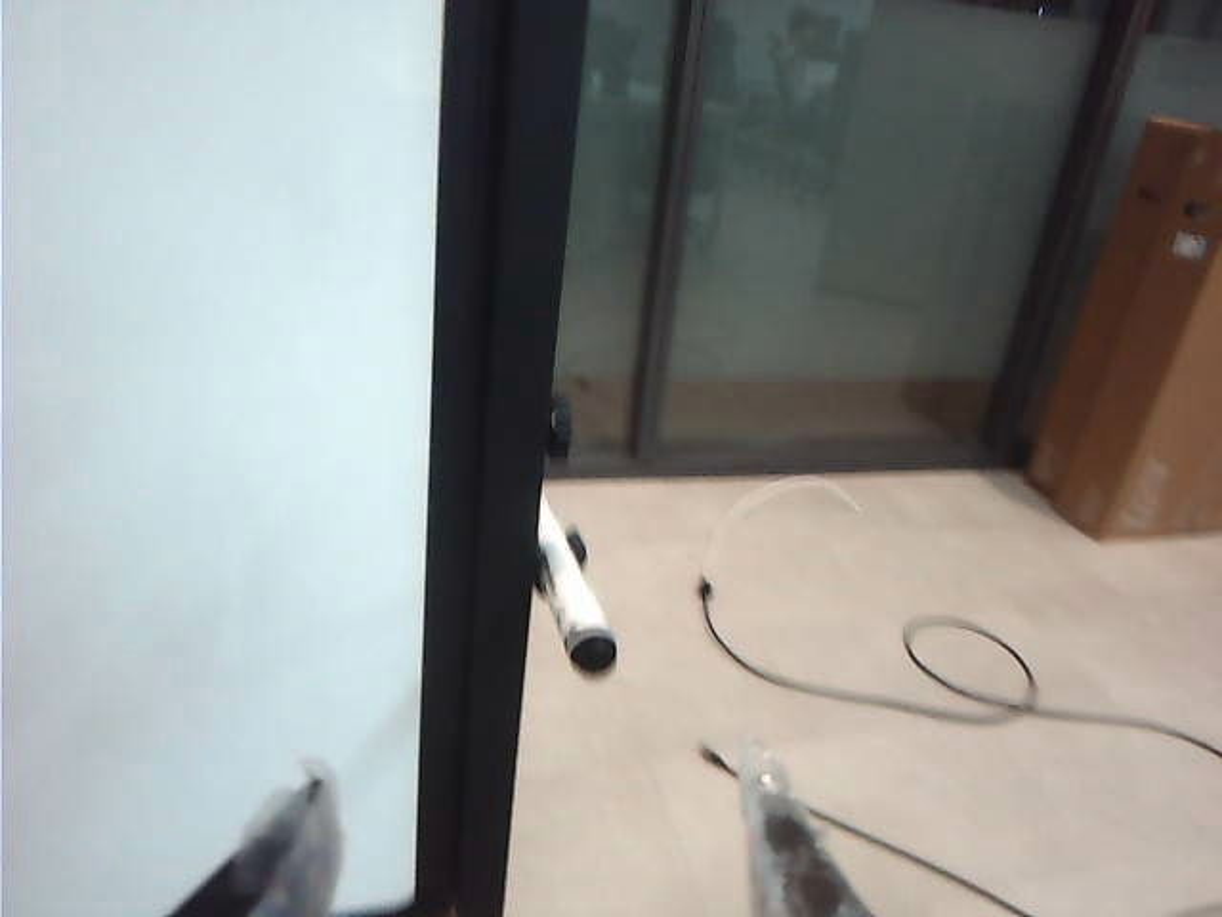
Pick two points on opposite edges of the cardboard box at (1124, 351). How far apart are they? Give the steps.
True size ≈ 88.7 cm
Endpoints: (1124, 193), (1124, 537)
Size in pixels = 537 − 193 = 344 px
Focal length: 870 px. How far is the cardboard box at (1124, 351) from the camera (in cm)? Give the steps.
Depth = focal length × true size ÷ size in pixels = 870 × 88.7 ÷ 344 = 224.3 cm
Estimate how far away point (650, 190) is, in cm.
194.9
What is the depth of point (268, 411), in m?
0.266
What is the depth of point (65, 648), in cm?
28.1
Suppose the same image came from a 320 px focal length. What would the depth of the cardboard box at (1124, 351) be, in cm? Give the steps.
Depth = focal length × true size ÷ size in pixels = 320 × 88.7 ÷ 344 = 82.5 cm
